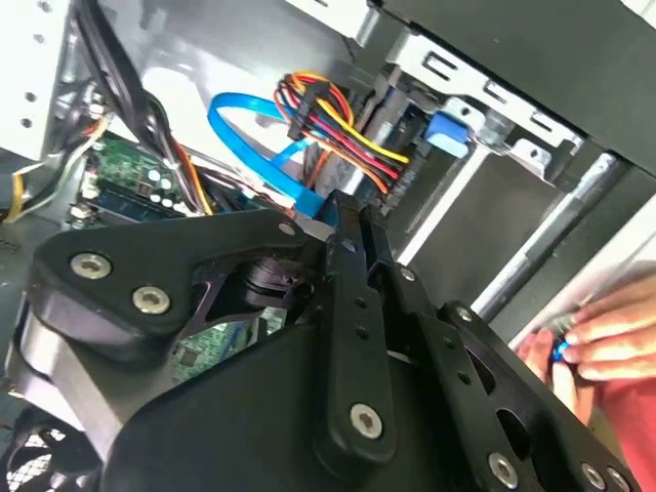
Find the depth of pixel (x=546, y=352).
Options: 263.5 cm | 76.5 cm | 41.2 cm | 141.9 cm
41.2 cm
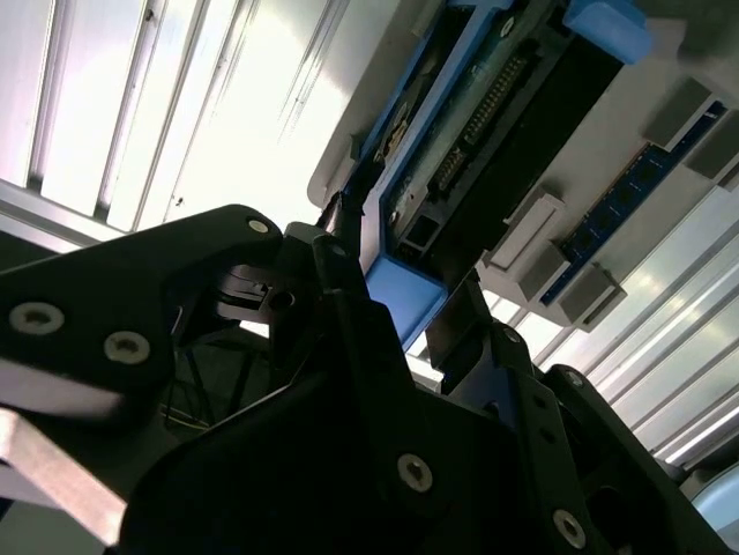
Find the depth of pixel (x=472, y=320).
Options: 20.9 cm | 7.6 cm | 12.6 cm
12.6 cm
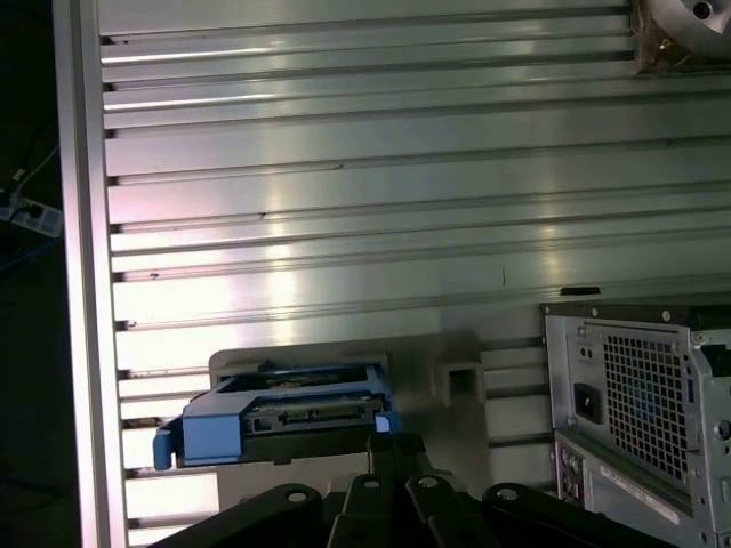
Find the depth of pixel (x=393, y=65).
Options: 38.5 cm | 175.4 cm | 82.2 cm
38.5 cm
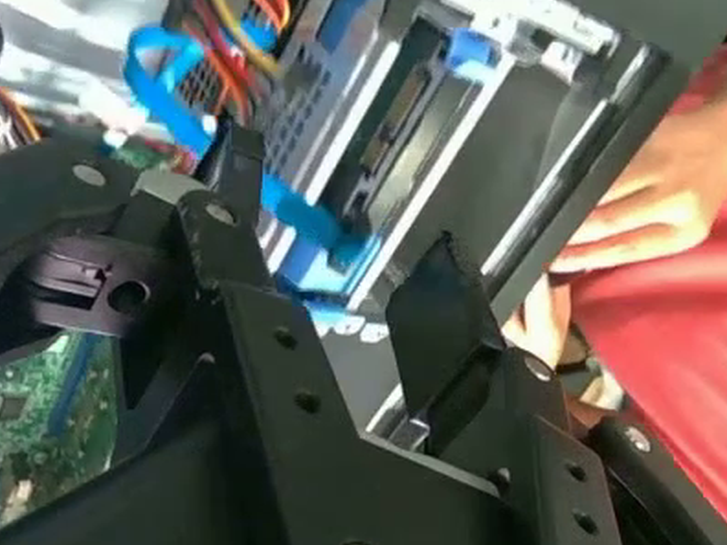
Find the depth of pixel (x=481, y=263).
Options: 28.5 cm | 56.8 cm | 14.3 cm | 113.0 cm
28.5 cm
